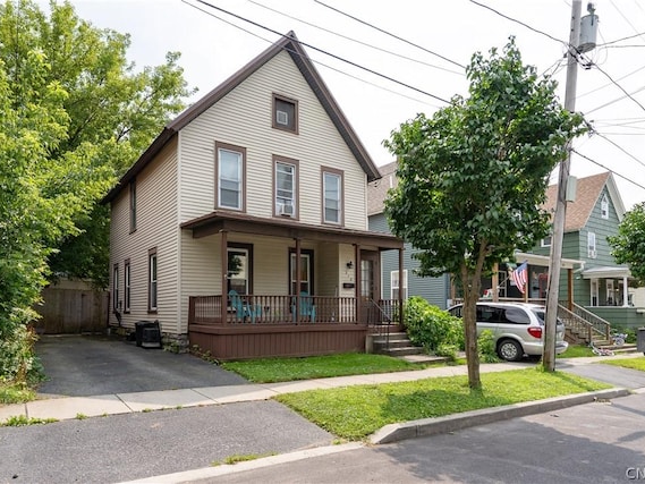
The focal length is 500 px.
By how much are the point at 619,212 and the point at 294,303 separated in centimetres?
2178

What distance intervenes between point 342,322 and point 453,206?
6263mm

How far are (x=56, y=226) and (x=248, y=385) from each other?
4402 mm

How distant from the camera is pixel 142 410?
23.1 ft

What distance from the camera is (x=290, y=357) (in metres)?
12.4

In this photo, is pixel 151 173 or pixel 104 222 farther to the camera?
pixel 104 222

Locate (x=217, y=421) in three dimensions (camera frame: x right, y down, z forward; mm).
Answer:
(-1436, 2438, 6735)

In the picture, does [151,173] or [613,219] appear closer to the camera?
[151,173]

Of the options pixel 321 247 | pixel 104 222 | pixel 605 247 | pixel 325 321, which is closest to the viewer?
pixel 325 321

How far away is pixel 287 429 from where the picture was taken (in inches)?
260

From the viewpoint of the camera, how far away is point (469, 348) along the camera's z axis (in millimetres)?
8907

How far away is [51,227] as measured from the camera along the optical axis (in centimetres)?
806

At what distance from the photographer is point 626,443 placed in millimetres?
6553

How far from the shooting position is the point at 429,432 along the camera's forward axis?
22.3 ft

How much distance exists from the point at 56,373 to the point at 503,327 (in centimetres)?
1158

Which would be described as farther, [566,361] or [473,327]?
[566,361]

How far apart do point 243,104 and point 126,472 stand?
1155 centimetres

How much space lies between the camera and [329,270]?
53.3ft

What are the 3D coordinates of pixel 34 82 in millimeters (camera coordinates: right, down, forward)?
(-5203, -2888, 8846)

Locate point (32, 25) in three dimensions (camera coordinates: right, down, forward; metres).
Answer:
(-12.08, -9.01, 20.38)

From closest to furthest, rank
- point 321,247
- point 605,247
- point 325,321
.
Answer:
point 325,321 → point 321,247 → point 605,247

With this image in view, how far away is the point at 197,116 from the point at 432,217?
25.8 ft

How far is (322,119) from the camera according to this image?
1627 cm
